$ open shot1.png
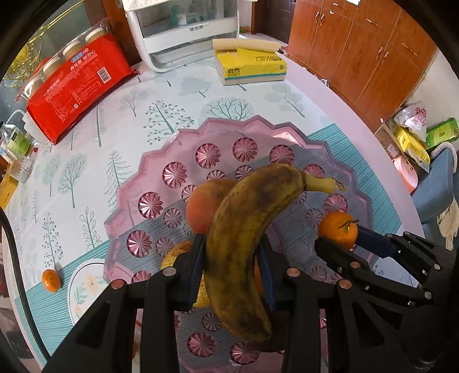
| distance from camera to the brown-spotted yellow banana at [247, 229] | 10.0cm |
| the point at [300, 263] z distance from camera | 18.1cm |
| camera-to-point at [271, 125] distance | 18.3cm |
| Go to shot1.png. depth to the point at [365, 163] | 24.2cm |
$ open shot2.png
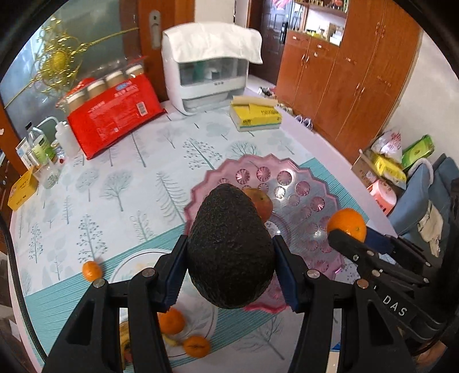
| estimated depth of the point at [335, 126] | 152.6cm |
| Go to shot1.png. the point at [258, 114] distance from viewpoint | 27.8cm |
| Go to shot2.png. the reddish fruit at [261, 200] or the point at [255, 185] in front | the reddish fruit at [261, 200] |
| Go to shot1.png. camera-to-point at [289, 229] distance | 20.2cm |
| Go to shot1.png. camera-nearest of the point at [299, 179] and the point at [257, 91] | the point at [299, 179] |
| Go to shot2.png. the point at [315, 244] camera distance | 28.2cm |
